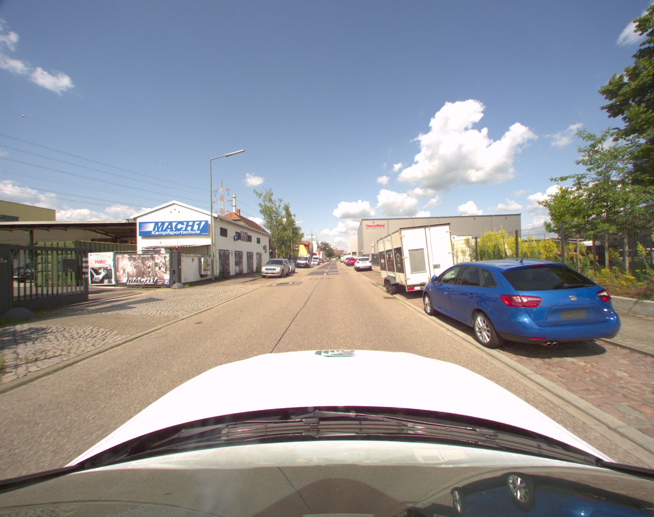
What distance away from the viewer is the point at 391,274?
37.0 feet

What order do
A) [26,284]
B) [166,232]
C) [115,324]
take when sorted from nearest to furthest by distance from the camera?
1. [115,324]
2. [26,284]
3. [166,232]

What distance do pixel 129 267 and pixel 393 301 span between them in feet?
47.0

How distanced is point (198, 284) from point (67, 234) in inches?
787

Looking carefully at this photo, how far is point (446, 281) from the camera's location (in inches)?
214

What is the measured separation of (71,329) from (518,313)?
30.3ft

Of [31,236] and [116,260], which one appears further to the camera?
[31,236]

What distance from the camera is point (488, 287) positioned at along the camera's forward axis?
13.7ft

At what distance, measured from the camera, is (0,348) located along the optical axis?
185 inches

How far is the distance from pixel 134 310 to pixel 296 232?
143ft

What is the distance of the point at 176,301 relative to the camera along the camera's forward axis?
9861 mm

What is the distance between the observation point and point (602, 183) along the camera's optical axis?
8.66m

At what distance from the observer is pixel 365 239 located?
5872 cm

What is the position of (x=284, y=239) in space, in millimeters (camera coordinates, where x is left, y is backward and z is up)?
(7777, -40670, 2914)

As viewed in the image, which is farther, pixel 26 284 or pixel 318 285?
pixel 318 285

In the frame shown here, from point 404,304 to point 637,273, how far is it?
21.2ft

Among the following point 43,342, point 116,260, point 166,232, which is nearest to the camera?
point 43,342

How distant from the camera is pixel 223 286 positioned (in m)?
14.8

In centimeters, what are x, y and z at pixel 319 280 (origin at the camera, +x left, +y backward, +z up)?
(86, -1791, -168)

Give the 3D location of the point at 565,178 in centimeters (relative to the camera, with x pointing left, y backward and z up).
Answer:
(-911, -954, 301)

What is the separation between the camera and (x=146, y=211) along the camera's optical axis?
683 inches

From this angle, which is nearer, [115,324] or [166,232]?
[115,324]

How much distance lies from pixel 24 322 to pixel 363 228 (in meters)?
55.4
